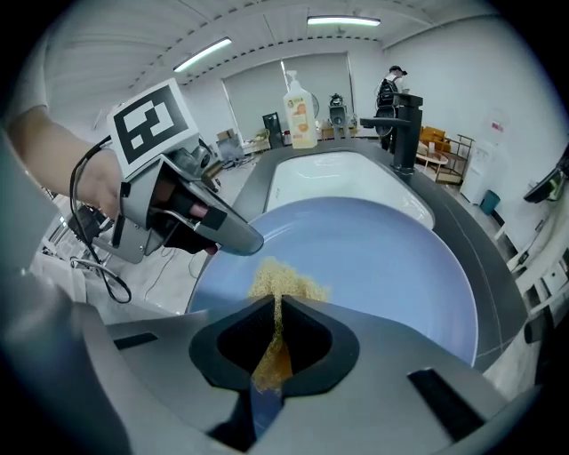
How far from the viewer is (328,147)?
0.469 meters

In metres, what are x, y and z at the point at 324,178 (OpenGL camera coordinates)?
(0.149, 0.180, -0.447)

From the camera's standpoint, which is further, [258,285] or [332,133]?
[332,133]

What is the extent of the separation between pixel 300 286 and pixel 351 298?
5.8cm

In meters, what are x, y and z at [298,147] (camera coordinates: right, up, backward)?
(0.064, 0.340, -0.506)

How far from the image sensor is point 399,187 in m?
0.235

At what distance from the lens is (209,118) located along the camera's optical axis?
2909 millimetres

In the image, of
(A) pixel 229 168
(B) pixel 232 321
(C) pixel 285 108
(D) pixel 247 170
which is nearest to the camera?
(B) pixel 232 321

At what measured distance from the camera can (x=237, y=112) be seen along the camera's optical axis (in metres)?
2.956

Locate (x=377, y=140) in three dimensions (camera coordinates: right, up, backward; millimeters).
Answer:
(2638, 2461, -2894)

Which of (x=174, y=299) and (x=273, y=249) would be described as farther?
(x=174, y=299)

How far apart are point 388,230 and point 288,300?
0.428ft

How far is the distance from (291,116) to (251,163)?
3.123 metres

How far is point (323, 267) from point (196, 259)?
144.6 centimetres

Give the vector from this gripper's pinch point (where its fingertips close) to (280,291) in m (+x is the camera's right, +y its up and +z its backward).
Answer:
(0.005, -0.003, -0.007)

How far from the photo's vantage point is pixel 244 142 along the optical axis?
3.561 m

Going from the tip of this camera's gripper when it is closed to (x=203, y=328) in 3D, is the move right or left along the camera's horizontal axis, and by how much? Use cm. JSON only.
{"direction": "left", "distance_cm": 3.2}

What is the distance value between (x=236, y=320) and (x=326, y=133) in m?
4.046

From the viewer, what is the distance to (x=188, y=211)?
0.341ft

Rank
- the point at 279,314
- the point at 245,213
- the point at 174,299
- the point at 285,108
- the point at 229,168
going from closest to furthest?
the point at 279,314, the point at 245,213, the point at 285,108, the point at 174,299, the point at 229,168

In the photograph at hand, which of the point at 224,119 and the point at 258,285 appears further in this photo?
the point at 224,119

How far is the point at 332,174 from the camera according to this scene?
443 mm

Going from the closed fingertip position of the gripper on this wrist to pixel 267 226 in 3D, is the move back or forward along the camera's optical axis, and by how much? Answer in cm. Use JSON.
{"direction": "forward", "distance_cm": 6.1}

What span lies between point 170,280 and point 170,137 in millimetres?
1614

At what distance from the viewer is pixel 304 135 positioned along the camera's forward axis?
45.7cm

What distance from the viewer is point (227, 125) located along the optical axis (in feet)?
10.188

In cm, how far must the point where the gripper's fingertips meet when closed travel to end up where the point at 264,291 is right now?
1.5
